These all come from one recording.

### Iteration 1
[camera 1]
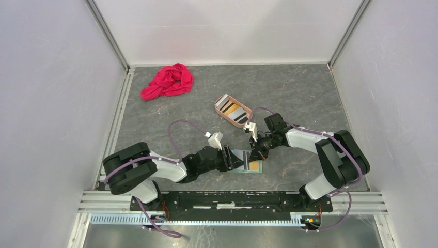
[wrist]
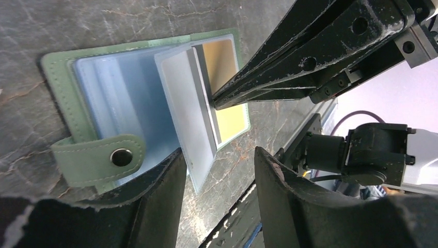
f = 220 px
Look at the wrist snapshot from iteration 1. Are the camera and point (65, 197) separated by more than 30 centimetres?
No.
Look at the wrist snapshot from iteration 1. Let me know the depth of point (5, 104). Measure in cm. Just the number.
9.5

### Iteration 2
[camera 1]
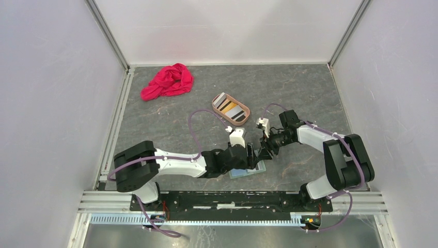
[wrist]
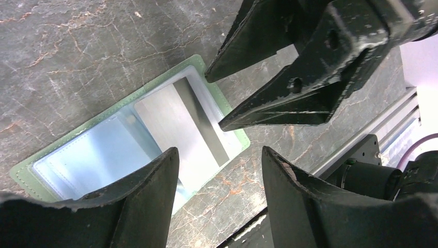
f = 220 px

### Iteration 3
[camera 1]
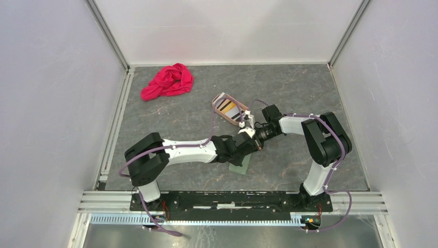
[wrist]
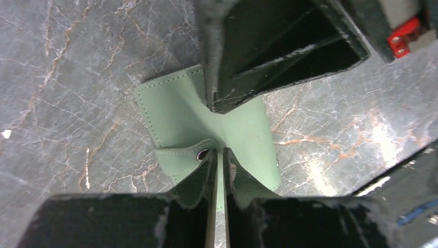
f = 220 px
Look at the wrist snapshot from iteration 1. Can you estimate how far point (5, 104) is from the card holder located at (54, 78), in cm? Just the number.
2.2
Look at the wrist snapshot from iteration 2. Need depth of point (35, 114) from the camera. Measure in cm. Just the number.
14.6
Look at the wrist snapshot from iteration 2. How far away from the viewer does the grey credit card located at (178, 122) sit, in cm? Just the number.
18.4
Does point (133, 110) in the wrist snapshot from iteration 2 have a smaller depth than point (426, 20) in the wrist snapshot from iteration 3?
No.
